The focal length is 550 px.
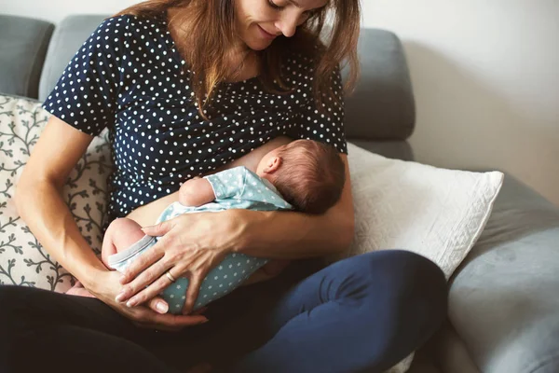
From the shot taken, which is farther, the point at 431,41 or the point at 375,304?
the point at 431,41

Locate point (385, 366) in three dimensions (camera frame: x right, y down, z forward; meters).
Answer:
(0.19, 0.32, 0.98)

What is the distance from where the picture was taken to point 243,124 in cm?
127

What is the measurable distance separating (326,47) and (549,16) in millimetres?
967

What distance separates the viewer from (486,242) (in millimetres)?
1297

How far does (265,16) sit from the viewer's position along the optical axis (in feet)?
3.72

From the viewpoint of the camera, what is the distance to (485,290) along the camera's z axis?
3.71 feet

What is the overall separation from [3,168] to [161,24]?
486 mm

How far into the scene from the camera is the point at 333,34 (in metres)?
1.33

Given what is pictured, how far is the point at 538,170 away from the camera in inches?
83.4

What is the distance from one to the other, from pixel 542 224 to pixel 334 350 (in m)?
0.69

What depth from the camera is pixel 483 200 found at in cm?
126

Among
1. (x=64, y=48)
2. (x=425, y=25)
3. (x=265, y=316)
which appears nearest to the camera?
(x=265, y=316)

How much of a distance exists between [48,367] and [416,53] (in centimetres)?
158

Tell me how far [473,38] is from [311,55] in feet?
2.69

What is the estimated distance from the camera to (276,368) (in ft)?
3.27

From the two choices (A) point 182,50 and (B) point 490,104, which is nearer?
(A) point 182,50

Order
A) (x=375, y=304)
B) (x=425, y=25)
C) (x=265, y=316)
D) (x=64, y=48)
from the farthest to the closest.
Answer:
(x=425, y=25), (x=64, y=48), (x=265, y=316), (x=375, y=304)

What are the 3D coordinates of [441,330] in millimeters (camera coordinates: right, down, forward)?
(371, 330, 1265)

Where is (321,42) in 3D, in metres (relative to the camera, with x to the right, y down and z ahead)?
(0.11, -0.37, 1.42)

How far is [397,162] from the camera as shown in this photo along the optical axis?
146 cm

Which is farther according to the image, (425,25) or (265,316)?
(425,25)

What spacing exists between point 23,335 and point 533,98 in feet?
6.05
